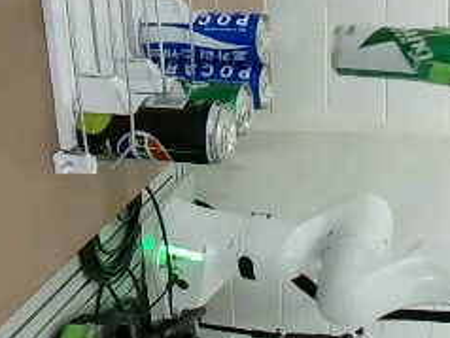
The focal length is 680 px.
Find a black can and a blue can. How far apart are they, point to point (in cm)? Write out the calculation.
Black can: at (176, 131), depth ≈ 56.4 cm
Blue can: at (225, 36), depth ≈ 70.2 cm
Offset across the image ≈ 10.7 cm
Depth offset = 70.2 − 56.4 = 13.8 cm
Distance = √(offset across the image² + depth offset²) = √(10.7² + 13.8²) = 17.5 cm
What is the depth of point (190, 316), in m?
1.222
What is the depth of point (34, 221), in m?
0.574
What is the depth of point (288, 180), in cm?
222.8
